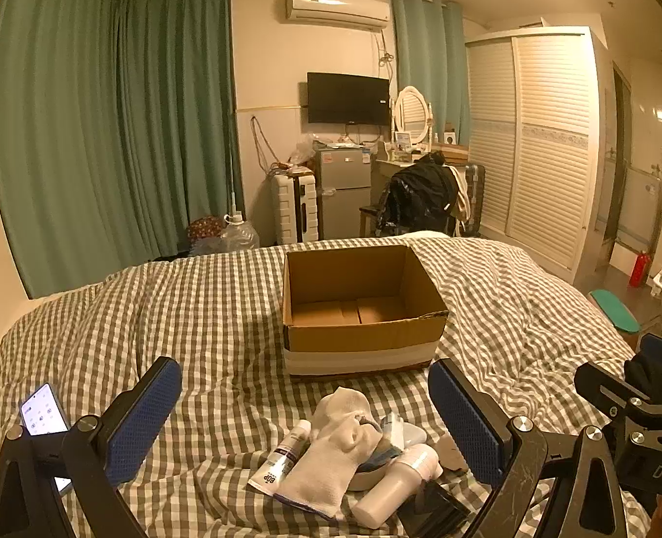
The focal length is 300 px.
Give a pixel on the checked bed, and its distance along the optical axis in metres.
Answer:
[199,311], 0.510 metres

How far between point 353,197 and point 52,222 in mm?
1920

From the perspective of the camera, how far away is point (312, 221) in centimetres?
210.9

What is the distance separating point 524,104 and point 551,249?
125.0 cm

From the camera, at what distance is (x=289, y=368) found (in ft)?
1.244

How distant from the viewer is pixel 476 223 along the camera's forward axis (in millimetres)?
2664

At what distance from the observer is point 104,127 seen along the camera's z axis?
137.0 centimetres

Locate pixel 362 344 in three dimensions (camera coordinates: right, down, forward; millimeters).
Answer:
(40, 93, 362)

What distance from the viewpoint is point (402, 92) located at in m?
2.260

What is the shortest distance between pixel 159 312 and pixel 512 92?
296.5 cm

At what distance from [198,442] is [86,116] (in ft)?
5.843

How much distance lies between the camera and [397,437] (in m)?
0.254

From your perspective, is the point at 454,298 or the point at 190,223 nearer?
the point at 454,298

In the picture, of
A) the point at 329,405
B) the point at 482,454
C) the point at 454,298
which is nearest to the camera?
the point at 482,454

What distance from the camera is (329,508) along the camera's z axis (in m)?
0.193

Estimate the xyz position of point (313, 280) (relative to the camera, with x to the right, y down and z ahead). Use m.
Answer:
(-0.030, 0.021, 0.522)

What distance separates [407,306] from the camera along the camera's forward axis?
513mm

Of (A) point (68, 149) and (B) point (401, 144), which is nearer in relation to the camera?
(A) point (68, 149)
